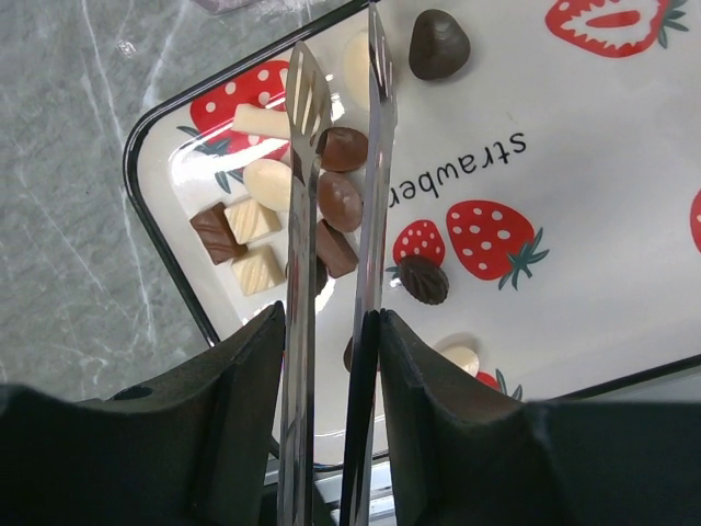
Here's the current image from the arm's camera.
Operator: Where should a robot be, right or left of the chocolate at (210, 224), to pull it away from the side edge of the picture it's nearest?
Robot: right
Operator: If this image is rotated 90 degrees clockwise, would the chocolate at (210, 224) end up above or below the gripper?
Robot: above
